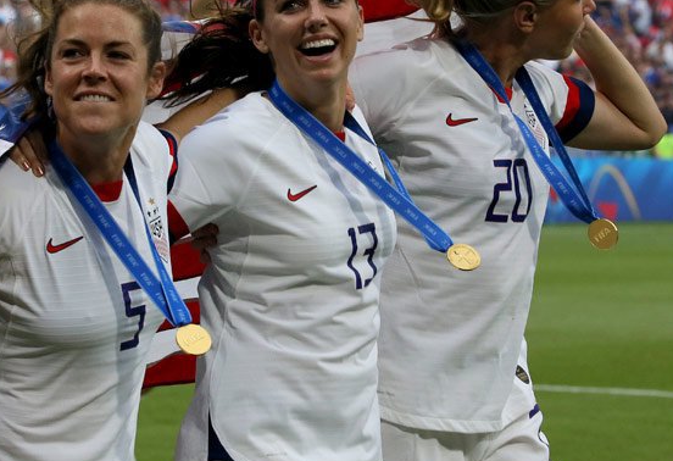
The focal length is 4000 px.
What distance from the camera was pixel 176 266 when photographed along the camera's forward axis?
1018cm

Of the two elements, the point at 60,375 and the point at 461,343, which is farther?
the point at 461,343

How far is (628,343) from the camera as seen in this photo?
30.0 meters

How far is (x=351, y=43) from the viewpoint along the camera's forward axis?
878 centimetres

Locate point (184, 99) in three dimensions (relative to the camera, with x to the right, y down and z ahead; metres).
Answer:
(-0.36, -0.31, 9.51)

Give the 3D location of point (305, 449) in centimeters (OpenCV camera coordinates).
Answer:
(-7, 47, 855)

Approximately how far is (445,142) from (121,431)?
6.88 feet

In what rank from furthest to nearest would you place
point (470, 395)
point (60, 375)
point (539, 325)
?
point (539, 325), point (470, 395), point (60, 375)

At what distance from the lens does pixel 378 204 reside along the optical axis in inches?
350

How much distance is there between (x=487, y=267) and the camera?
9.73 meters

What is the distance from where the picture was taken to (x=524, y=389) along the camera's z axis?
10039 mm

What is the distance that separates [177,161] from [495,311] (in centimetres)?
130

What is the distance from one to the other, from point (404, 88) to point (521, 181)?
1.21 ft

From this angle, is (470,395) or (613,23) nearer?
(470,395)

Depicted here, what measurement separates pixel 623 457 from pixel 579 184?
9.76 m

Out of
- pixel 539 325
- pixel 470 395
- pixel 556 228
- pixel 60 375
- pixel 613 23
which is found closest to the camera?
pixel 60 375

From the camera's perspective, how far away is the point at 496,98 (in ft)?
32.9

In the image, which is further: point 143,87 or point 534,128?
point 534,128

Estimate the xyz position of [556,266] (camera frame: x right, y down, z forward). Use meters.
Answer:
(2.43, 0.40, 44.19)

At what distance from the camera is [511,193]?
983cm

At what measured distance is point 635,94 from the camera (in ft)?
36.5

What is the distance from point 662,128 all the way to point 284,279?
324 centimetres

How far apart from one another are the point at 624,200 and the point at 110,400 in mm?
54988
